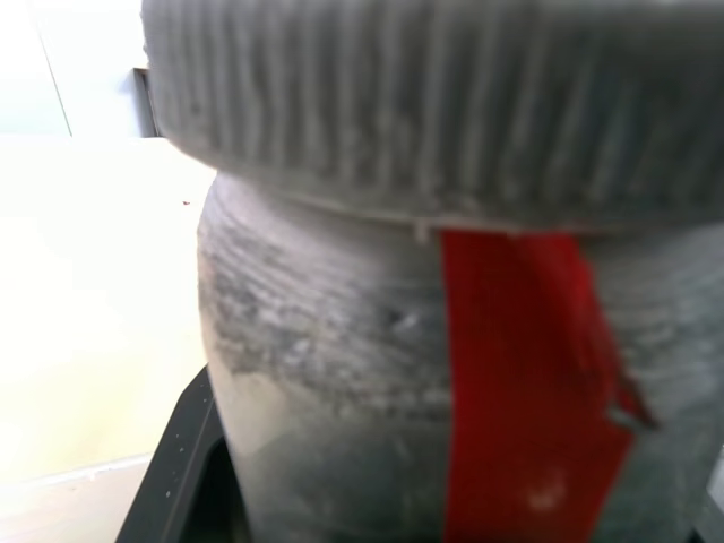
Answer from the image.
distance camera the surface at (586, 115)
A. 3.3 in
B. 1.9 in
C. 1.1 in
B
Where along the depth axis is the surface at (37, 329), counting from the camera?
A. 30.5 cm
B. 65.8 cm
A
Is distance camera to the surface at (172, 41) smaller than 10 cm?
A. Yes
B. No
A
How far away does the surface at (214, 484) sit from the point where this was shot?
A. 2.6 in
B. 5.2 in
A
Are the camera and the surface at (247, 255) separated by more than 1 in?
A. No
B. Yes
B
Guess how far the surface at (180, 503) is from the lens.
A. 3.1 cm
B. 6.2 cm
B
